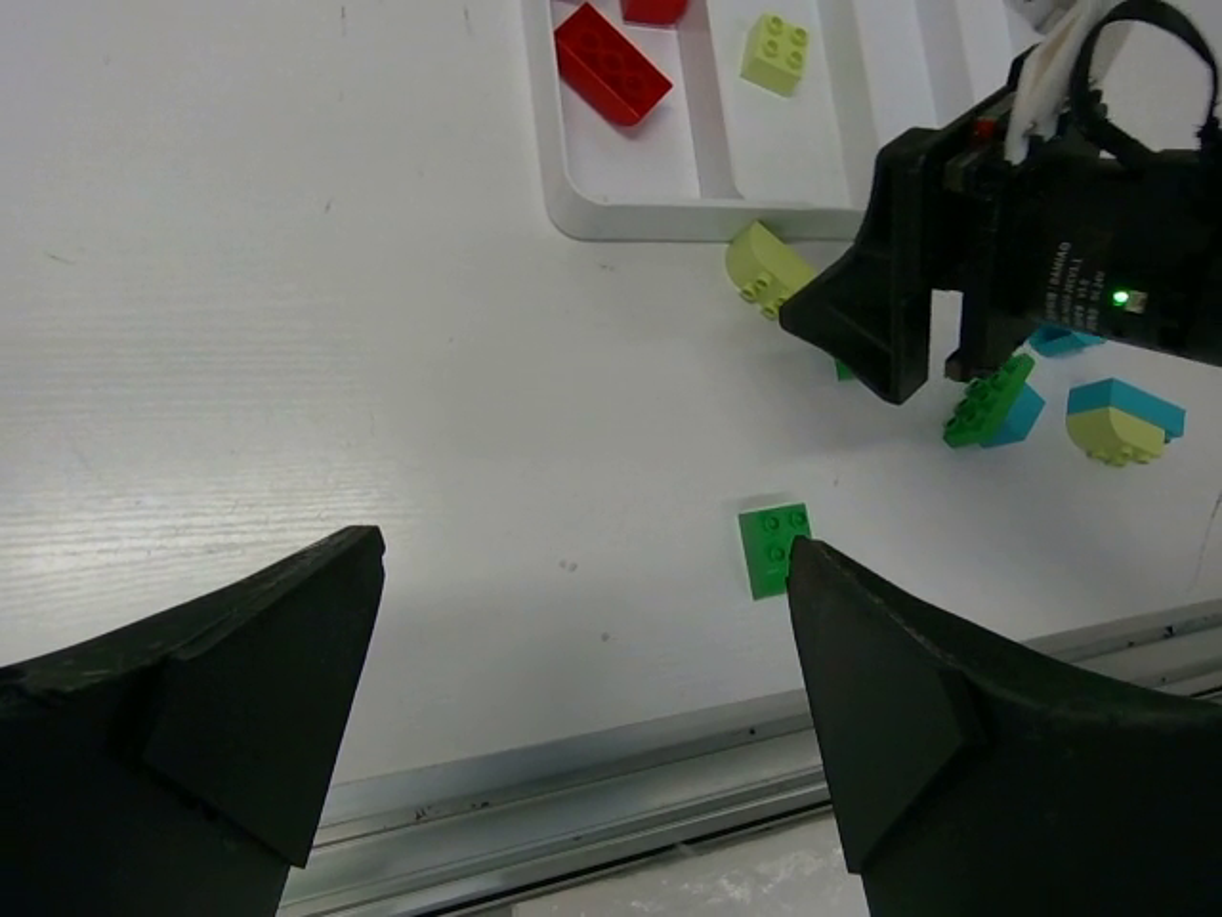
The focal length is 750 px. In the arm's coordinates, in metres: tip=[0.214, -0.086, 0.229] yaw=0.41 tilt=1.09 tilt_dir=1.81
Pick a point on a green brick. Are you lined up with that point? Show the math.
Green brick: at (770, 530)
Spot straight below the gripper: (454, 577)
Error right in the picture ≈ 0.161 m
Error up in the picture ≈ 0.027 m
Picture right, in the arm's axes = (cos(yaw), sin(yaw)) = (cos(0.41), sin(0.41)) = (0.917, 0.399)
Picture up, in the arm's axes = (-sin(yaw), cos(yaw)) = (-0.399, 0.917)
Move = error right · picture right + error up · picture up = 0.161 · (0.917, 0.399) + 0.027 · (-0.399, 0.917) = (0.137, 0.089) m
Goal = tip + move = (0.214, -0.086) + (0.137, 0.089) = (0.351, 0.003) m
Length of the move = √(0.137² + 0.089²) = 0.163 m
Lined up (within 0.02 m)? 0.163 ≥ 0.02, so no
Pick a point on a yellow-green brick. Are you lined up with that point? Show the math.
Yellow-green brick: at (774, 58)
Spot straight below the gripper: (454, 577)
Error right in the picture ≈ 0.164 m
Error up in the picture ≈ 0.298 m
Picture right, in the arm's axes = (cos(yaw), sin(yaw)) = (cos(0.41), sin(0.41)) = (0.917, 0.399)
Picture up, in the arm's axes = (-sin(yaw), cos(yaw)) = (-0.399, 0.917)
Move = error right · picture right + error up · picture up = 0.164 · (0.917, 0.399) + 0.298 · (-0.399, 0.917) = (0.031, 0.339) m
Goal = tip + move = (0.214, -0.086) + (0.031, 0.339) = (0.245, 0.253) m
Length of the move = √(0.031² + 0.339²) = 0.340 m
Lined up (within 0.02 m)? 0.340 ≥ 0.02, so no
